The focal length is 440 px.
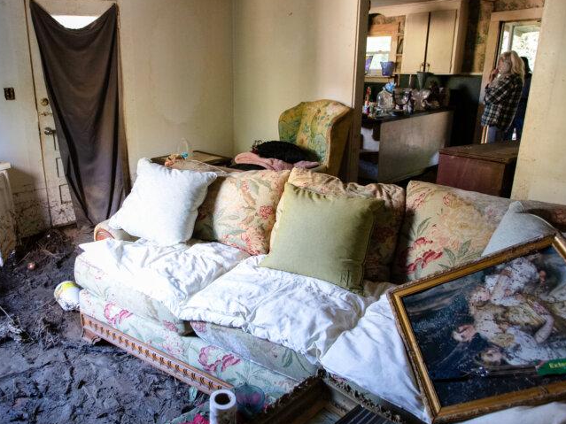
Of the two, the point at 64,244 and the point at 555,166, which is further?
the point at 64,244

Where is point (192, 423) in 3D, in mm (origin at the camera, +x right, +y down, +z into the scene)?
(-341, 780, 1643)

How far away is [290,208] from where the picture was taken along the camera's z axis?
2.18 meters

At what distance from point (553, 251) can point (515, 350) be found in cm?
37

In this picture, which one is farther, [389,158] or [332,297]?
[389,158]

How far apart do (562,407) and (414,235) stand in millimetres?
941

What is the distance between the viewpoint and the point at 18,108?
353 cm

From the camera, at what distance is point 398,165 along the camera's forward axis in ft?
16.6

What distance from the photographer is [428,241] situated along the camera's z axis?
2.06 m

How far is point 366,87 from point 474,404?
20.8 ft

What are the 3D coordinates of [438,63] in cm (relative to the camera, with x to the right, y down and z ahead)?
(216, -213, 663)

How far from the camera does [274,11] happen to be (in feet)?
14.7

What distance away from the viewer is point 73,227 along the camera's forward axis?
4.03m

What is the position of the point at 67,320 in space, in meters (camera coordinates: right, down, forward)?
(-1.31, 0.66, 2.57)

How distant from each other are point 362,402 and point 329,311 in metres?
0.44

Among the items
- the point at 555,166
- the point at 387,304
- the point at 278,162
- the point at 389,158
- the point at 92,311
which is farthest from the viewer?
the point at 389,158

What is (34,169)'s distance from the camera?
373 cm

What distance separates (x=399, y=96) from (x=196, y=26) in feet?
8.19

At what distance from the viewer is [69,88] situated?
3.71m

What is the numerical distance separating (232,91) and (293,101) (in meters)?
0.92

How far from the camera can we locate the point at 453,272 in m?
1.66

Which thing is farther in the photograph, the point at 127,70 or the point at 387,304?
the point at 127,70

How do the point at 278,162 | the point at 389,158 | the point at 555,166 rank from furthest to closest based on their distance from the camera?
the point at 389,158 > the point at 278,162 > the point at 555,166
